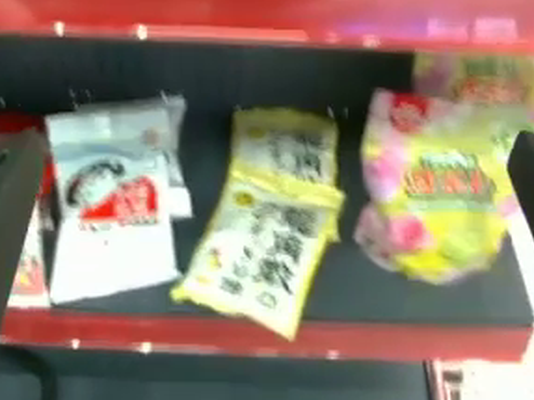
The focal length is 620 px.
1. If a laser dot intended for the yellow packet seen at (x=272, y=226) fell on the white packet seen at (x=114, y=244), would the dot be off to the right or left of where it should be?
left
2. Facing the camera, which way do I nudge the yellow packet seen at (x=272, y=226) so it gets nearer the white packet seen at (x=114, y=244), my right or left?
right
